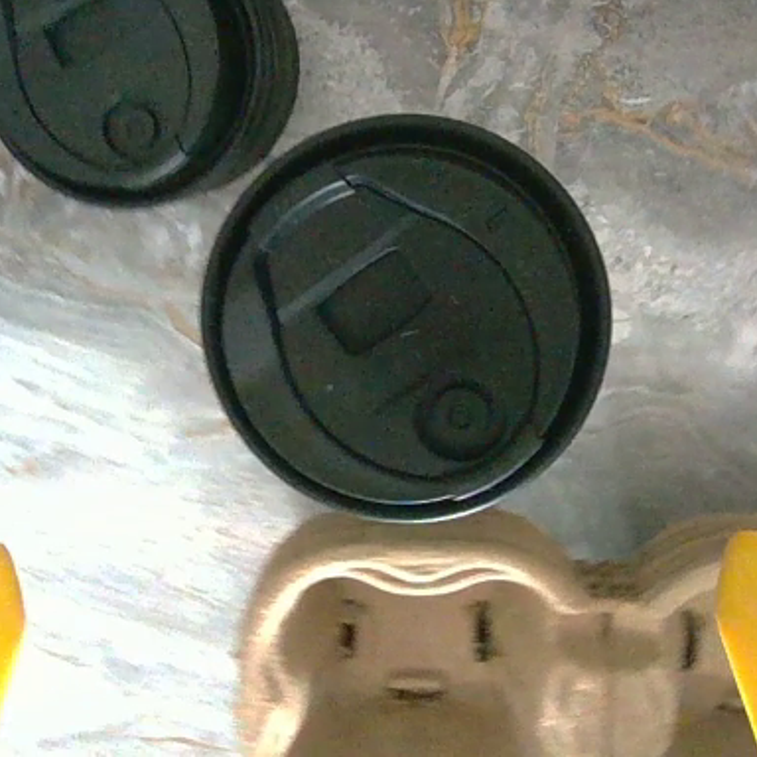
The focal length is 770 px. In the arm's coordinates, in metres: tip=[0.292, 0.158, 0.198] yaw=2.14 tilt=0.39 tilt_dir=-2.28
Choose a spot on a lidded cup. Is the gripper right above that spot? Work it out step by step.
Lidded cup: pixel (405, 314)
Going straight down, the gripper lands at: (405, 439)
Gap right in the picture ≈ 0.000 m
Gap up in the picture ≈ 0.026 m
Picture right, in the arm's axes = (cos(yaw), sin(yaw)) = (cos(2.14), sin(2.14)) = (-0.539, 0.842)
Picture up, in the arm's axes = (-sin(yaw), cos(yaw)) = (-0.842, -0.539)
Move = gap right · picture right + gap up · picture up = 0.000 · (-0.539, 0.842) + 0.026 · (-0.842, -0.539) = (-0.022, -0.014) m
New position = tip + move = (0.292, 0.158) + (-0.022, -0.014) = (0.270, 0.144) m
Length of the move = √((-0.022)² + (-0.014)²) = 0.026 m
Lined up (within 0.02 m)? 0.026 ≥ 0.02, so no
